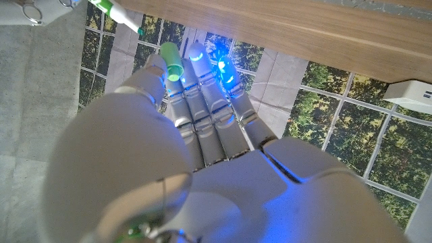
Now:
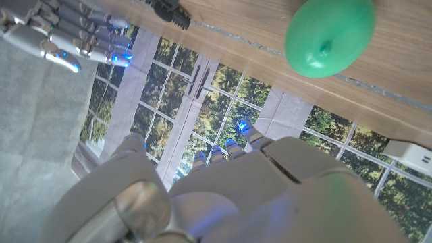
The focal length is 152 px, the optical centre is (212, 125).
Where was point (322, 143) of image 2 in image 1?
[321, 98]
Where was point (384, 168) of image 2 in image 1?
[385, 114]
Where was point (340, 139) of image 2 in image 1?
[338, 91]
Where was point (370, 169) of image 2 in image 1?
[371, 118]
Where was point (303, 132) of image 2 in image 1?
[300, 91]
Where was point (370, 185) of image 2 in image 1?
[371, 134]
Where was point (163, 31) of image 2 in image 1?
[145, 3]
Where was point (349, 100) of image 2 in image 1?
[345, 38]
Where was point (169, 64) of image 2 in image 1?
[155, 42]
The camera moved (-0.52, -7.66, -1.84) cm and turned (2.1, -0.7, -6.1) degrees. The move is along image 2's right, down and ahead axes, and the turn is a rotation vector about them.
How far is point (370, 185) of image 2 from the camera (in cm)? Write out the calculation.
Same point in image 1: (371, 134)
Lens distortion: small, but non-square pixels can throw off triangulation
Depth by eye: about 45.6 cm
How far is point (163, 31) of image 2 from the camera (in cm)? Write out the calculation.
Same point in image 1: (145, 3)
Lens distortion: small, but non-square pixels can throw off triangulation
Depth by eye: about 60.4 cm
